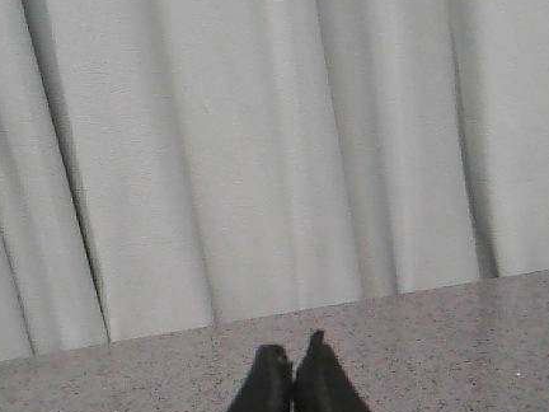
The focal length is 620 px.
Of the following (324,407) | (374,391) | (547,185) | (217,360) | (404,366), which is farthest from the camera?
(547,185)

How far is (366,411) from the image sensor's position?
8.9 centimetres

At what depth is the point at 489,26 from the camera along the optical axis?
24.59 inches

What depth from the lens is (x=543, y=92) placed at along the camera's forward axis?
24.87 inches

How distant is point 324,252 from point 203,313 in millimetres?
138

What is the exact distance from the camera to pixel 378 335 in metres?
0.573

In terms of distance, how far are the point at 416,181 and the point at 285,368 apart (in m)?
0.549

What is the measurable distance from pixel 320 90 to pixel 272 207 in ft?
0.410

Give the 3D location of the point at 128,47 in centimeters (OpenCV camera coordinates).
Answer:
(-13.3, -14.5, 58.1)

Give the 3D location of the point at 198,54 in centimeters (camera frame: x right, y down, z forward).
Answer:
(-7.3, -14.7, 61.2)

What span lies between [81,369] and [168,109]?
25.3 cm

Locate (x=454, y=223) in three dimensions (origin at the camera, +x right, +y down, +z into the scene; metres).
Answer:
(0.191, 0.018, 0.659)

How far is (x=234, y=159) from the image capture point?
62.5cm

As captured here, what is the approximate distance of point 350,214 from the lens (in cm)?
64.0

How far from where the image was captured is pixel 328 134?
60.9 cm

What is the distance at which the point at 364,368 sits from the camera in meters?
0.516

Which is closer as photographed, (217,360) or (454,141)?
(217,360)

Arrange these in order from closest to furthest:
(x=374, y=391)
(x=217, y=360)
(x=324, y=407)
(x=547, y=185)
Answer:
(x=324, y=407) < (x=374, y=391) < (x=217, y=360) < (x=547, y=185)

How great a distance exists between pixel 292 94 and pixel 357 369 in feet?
0.831

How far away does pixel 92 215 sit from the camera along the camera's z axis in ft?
1.961

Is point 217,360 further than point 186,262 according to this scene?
No

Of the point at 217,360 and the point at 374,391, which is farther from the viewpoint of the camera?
the point at 217,360

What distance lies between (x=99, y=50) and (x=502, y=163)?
1.365 ft
